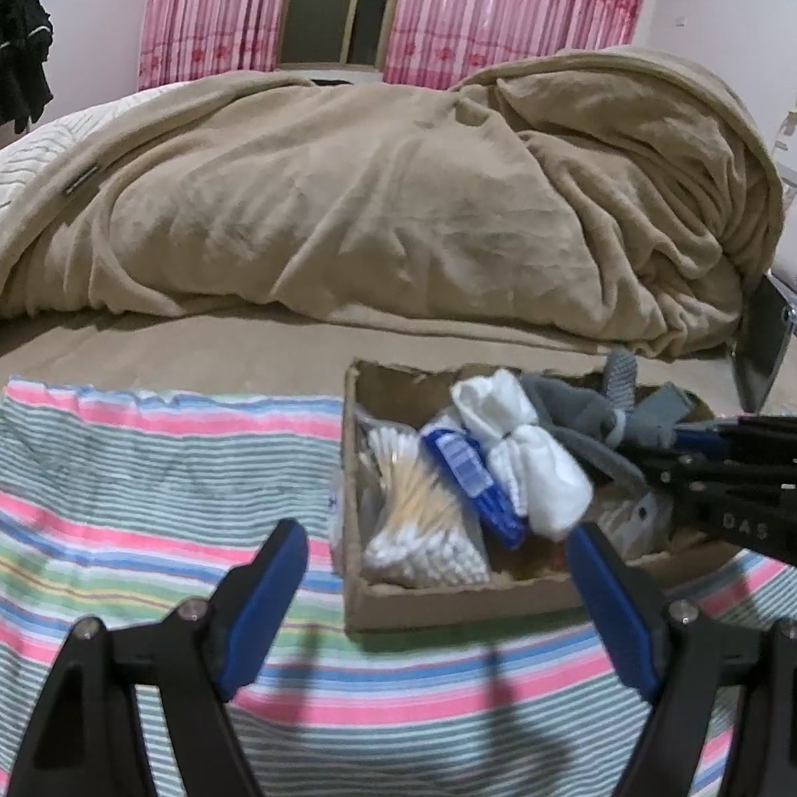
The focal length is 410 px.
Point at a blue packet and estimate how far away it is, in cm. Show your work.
Pixel: (471, 477)
Opposite edges: (435, 423), (521, 541)
Span in the image = √((521 − 435)² + (541 − 423)²) = 146 px
Real span ≈ 6.9 cm
Depth = focal length × real span ÷ span in the image = 410 × 6.9 ÷ 146 = 19.4 cm
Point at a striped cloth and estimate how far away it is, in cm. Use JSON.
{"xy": [124, 497], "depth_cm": 19.7}
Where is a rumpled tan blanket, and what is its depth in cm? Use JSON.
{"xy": [404, 190], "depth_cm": 33.3}
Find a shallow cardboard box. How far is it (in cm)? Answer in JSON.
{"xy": [437, 602], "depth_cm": 14.1}
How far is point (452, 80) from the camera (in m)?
1.860
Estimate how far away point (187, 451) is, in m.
0.221
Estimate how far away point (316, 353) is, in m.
0.349
